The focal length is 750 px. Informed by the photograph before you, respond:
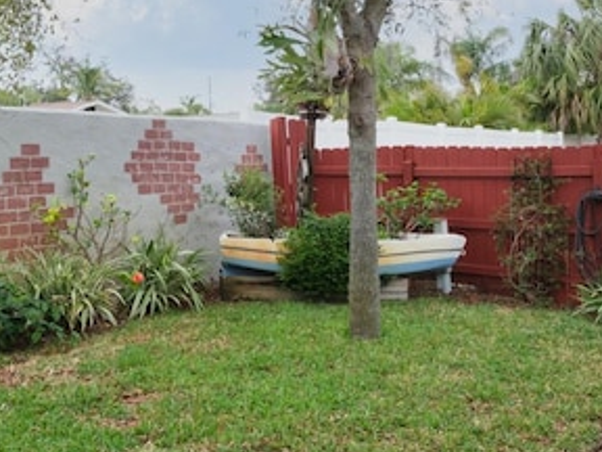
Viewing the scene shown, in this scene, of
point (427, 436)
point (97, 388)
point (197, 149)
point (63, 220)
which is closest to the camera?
point (427, 436)

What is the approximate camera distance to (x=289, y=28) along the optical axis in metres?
6.10

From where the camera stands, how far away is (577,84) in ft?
55.0

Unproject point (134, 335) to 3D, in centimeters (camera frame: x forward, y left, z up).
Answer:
(609, 133, -87)

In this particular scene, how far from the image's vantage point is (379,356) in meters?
5.17

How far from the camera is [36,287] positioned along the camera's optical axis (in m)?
6.10

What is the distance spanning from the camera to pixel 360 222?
5.80 meters

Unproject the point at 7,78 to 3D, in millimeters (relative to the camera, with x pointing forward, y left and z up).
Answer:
(6105, 2412, 1217)

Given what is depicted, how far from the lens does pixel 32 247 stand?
6.66 metres

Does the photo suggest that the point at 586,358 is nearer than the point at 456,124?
Yes

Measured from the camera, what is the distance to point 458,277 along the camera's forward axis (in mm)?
8302

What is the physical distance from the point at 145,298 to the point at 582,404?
13.2 feet

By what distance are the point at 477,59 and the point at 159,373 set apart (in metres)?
27.6

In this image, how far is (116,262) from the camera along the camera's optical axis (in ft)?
23.3

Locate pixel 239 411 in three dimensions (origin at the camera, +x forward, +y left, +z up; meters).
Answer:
(4.17, 0.33, -1.00)

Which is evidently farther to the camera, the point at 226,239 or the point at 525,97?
the point at 525,97

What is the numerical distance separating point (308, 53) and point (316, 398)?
2992 mm

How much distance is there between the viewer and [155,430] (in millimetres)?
3945

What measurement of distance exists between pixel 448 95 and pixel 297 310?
1230cm

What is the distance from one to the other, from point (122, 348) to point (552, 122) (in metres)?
14.1

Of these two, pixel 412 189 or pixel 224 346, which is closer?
pixel 224 346

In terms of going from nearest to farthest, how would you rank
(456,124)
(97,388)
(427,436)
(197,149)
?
(427,436), (97,388), (197,149), (456,124)

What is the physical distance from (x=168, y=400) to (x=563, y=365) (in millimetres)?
2589
